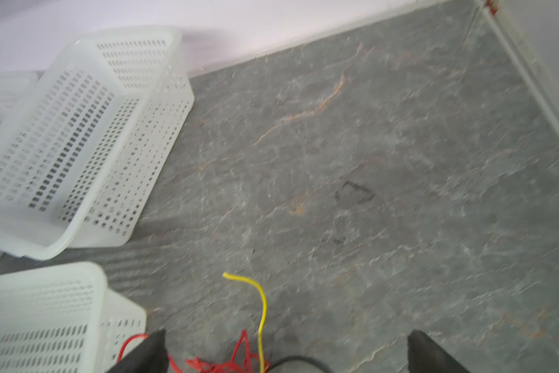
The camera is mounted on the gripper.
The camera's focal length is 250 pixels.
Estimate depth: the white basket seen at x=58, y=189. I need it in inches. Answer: 17.3
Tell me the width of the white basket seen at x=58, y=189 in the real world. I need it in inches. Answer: 13.7
